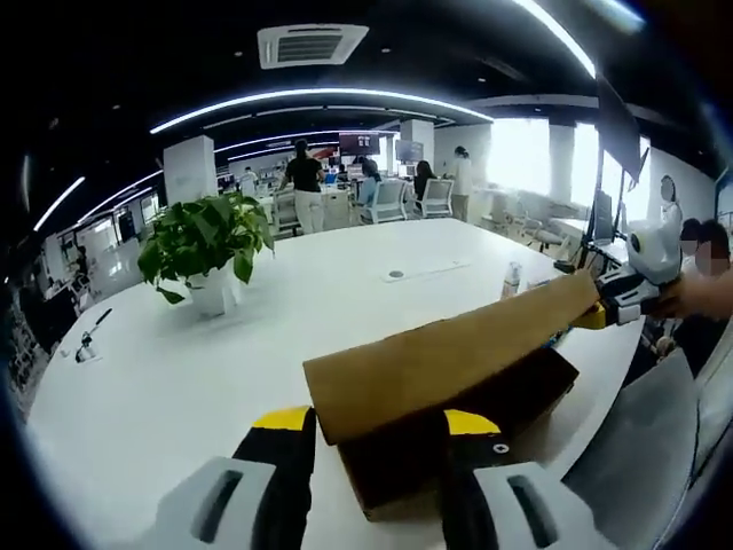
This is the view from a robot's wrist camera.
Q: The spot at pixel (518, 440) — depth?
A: Roughly 239 millimetres.
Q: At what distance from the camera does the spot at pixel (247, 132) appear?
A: Roughly 4239 millimetres.
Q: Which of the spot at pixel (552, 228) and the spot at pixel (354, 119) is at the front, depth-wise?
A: The spot at pixel (552, 228).
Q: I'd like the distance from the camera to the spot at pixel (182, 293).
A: Roughly 625 millimetres.
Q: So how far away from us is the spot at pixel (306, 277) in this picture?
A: Roughly 670 millimetres.
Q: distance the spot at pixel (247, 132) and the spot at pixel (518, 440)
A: Roughly 6752 millimetres.
